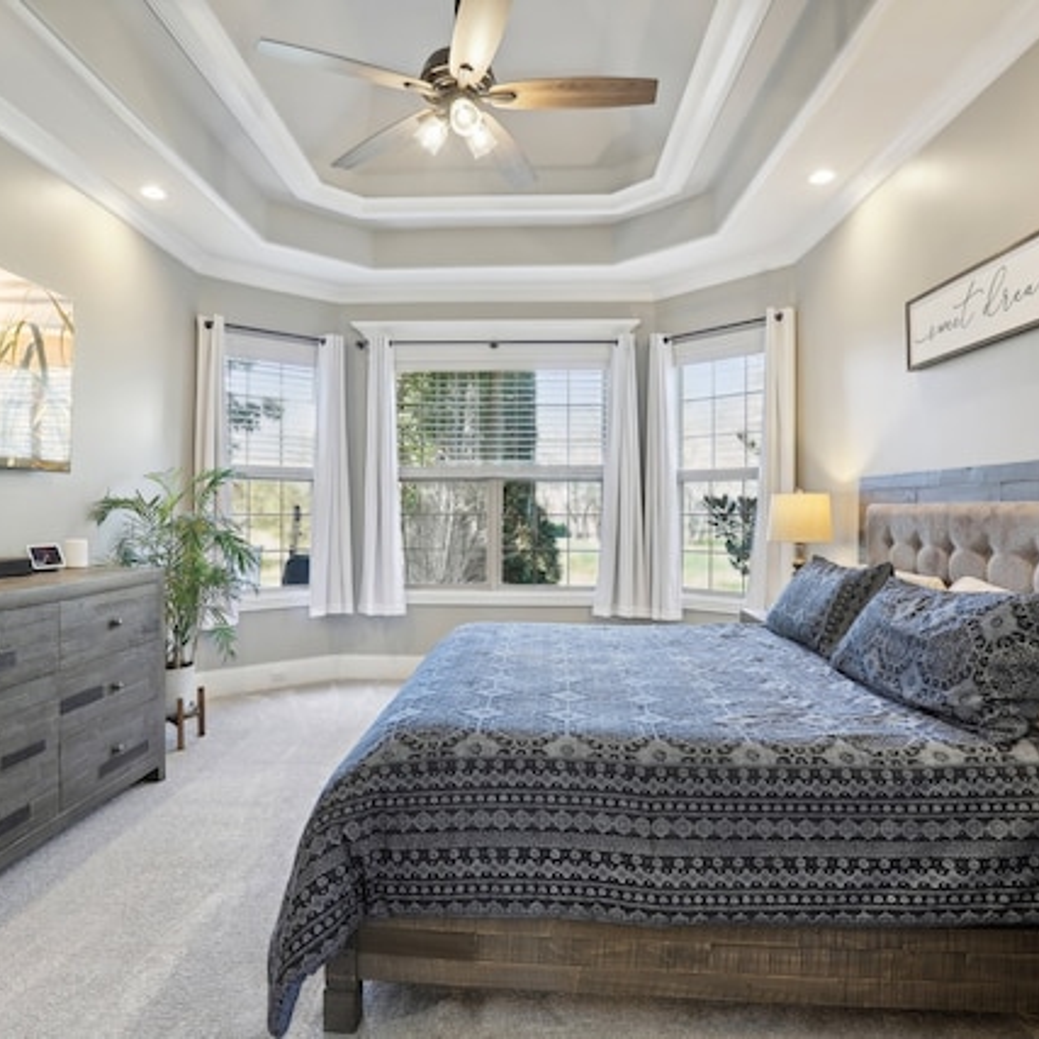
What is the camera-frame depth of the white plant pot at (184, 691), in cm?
367.4
